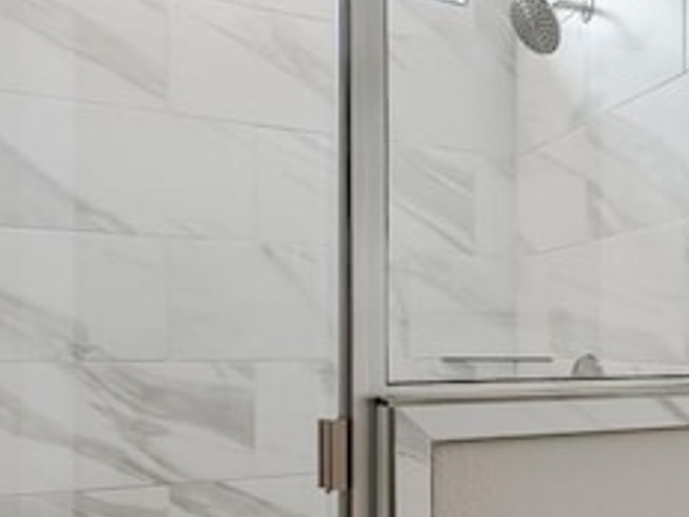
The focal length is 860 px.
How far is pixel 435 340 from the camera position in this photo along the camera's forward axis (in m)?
1.27

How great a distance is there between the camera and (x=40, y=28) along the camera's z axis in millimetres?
2087

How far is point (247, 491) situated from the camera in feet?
6.91

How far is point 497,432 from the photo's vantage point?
4.04 ft

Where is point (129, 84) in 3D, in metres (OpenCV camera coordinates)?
(-0.44, -0.37, 2.13)

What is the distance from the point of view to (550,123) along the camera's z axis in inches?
56.0

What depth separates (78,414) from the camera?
2.03 m

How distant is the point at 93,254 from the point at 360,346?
1.01m

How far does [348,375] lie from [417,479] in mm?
174

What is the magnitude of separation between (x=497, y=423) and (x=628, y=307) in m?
0.35

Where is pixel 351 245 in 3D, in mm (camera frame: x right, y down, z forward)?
(20, -15, 1240)

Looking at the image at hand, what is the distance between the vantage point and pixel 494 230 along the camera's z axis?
134cm

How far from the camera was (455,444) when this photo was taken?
122 cm

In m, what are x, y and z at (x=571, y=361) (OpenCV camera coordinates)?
(0.37, 0.16, 1.34)

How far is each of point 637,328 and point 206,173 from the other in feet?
3.69

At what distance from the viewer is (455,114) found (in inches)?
53.0
